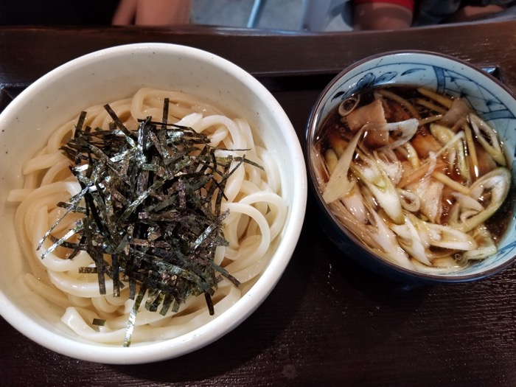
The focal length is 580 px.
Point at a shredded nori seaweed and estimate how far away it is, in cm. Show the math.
Location: (148, 210)
Endpoints: (108, 106), (177, 309)
Size in pixels = sqrt((177 - 108)**2 + (309 - 106)**2) = 214 px
True size ~ 11.4 cm
Distance = focal length * true size / size in pixels = 580 * 11.4 / 214 = 30.9 cm
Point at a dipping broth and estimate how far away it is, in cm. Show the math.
Location: (416, 178)
Endpoints: (332, 113), (498, 239)
Size in pixels = sqrt((498 - 332)**2 + (239 - 113)**2) = 208 px
True size ~ 13.0 cm
Distance = focal length * true size / size in pixels = 580 * 13.0 / 208 = 36.2 cm
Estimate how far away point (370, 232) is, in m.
0.346
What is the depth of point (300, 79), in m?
0.405
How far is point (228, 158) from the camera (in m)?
0.328
